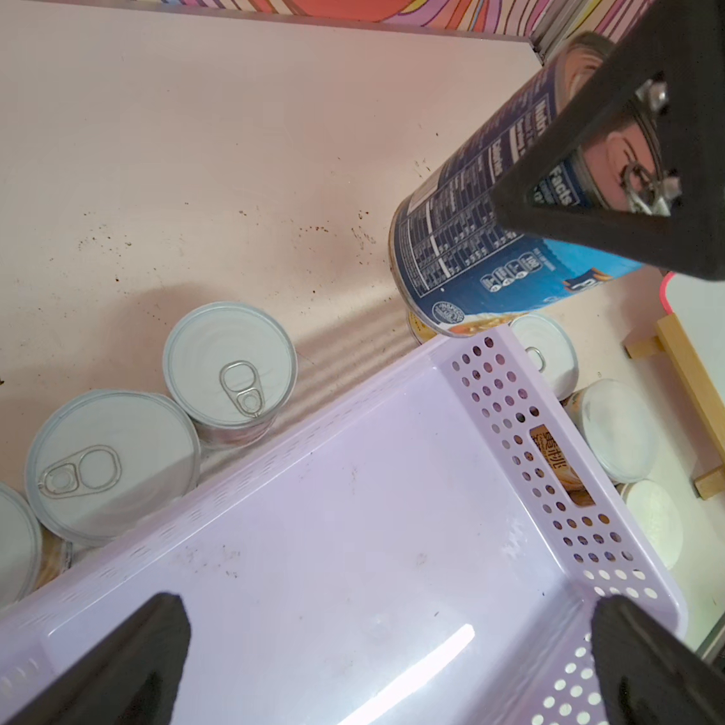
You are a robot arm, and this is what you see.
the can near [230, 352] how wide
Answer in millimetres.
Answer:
73 mm.
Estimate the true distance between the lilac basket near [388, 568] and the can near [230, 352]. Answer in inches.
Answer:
7.1 in.
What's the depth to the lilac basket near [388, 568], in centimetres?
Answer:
31.0 cm.
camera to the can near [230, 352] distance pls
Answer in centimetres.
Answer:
25.5 cm.
